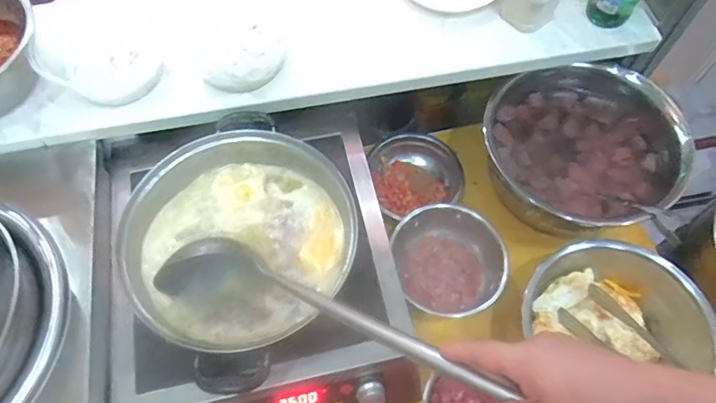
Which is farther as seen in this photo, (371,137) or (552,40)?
(371,137)

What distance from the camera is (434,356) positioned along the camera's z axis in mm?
451

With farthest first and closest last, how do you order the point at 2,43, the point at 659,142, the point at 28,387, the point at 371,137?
the point at 371,137
the point at 659,142
the point at 2,43
the point at 28,387

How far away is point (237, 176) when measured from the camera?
668 millimetres

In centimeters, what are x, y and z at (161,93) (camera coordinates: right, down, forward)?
(-26.6, -14.6, 69.2)

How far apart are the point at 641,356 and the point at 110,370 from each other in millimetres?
706

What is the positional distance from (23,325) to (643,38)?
0.883 metres

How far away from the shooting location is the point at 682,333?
0.744 m

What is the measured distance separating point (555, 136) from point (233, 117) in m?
0.501

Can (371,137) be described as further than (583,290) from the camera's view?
Yes

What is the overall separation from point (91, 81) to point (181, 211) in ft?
0.685

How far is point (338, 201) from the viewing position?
0.637 m

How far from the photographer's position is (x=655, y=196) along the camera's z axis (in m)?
0.770

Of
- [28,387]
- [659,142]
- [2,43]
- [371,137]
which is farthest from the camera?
[371,137]

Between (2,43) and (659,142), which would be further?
(659,142)

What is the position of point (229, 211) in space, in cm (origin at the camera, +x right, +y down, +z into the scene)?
(-16.1, 1.3, 64.0)

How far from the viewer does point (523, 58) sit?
743 millimetres

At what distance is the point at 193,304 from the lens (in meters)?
0.586

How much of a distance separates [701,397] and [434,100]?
718mm

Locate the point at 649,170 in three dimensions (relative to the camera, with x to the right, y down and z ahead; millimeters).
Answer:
(450, -47, 789)

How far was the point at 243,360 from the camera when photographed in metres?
0.541

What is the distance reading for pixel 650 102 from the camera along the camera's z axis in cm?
77.6

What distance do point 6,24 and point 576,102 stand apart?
0.843m
